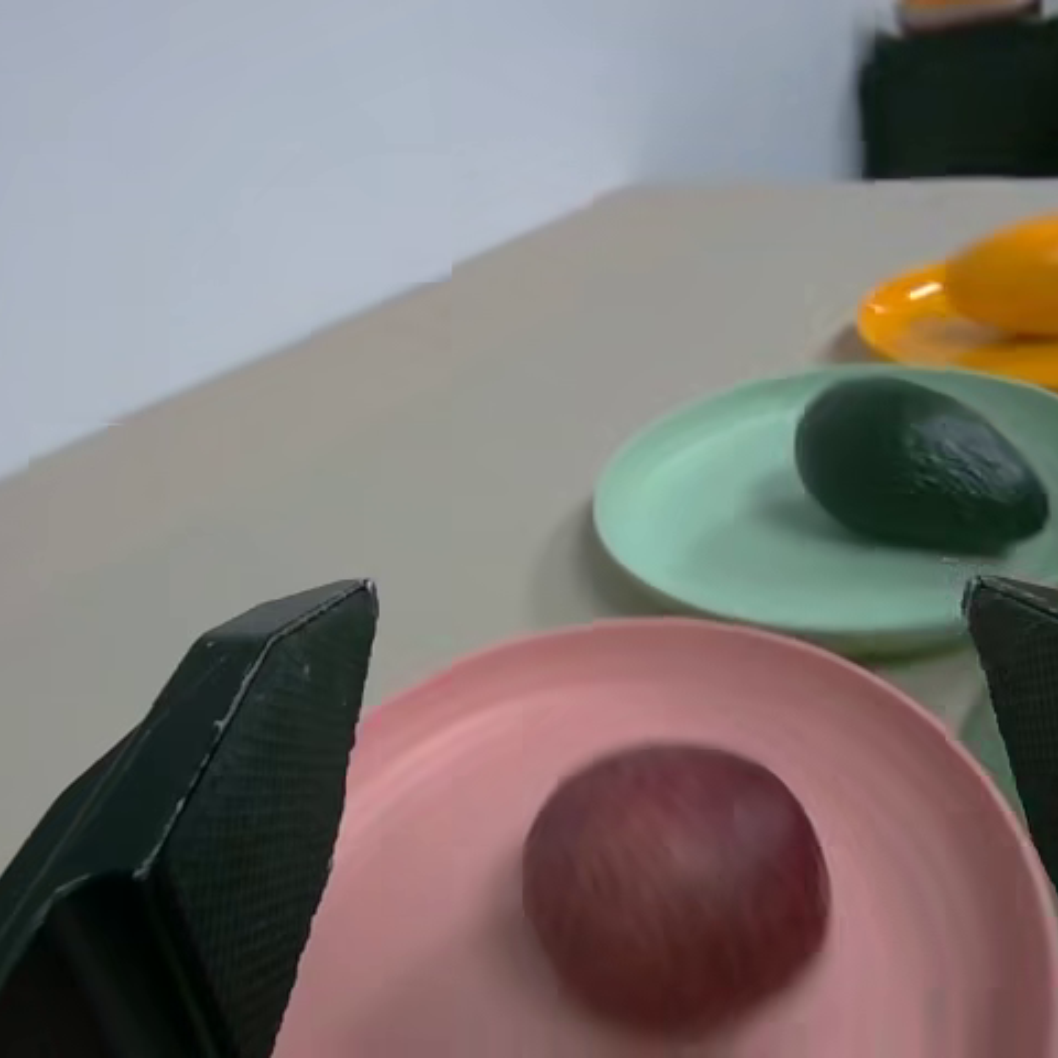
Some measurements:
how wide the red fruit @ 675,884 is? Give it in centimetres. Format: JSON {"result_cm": 6.0}
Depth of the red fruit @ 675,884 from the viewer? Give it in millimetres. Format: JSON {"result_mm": 165}
